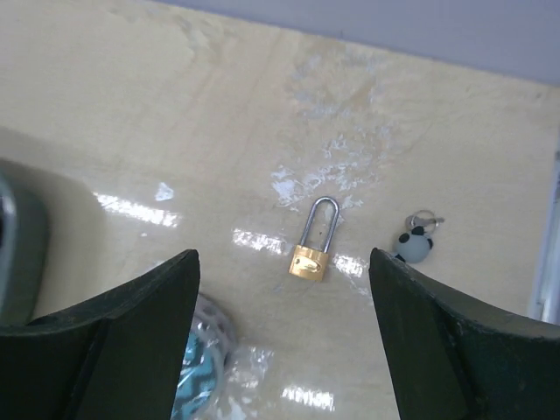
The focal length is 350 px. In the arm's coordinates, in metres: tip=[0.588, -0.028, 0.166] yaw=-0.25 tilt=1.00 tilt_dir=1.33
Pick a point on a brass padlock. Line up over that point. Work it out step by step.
Brass padlock: pixel (310, 262)
Going straight down, the gripper lands at: (289, 257)
Gap right in the picture ~ 0.018 m
Gap up in the picture ~ -0.005 m
Picture right, in the arm's axes = (cos(yaw), sin(yaw)) = (cos(-0.25), sin(-0.25)) = (0.969, -0.247)
Picture up, in the arm's axes = (-sin(yaw), cos(yaw)) = (0.247, 0.969)
Move = gap right * picture right + gap up * picture up = 0.018 * (0.969, -0.247) + (-0.005) * (0.247, 0.969) = (0.016, -0.009) m
Goal = tip + move = (0.588, -0.028) + (0.016, -0.009) = (0.604, -0.037) m
Distance to move = sqrt(0.016**2 + (-0.009)**2) = 0.018 m
Lined up to begin with (within 0.02 m)? 0.018 < 0.02, so yes
